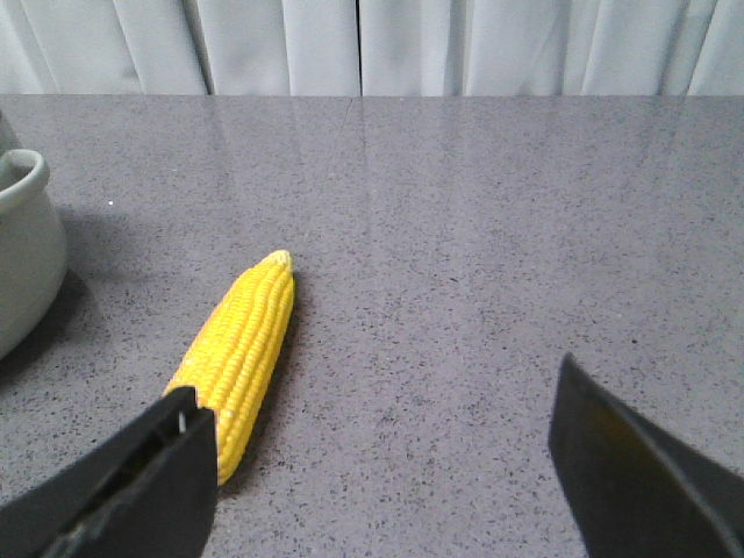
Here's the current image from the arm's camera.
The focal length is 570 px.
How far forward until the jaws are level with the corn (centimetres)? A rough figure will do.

Estimated 18 cm.

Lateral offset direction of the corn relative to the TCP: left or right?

Easy: left.

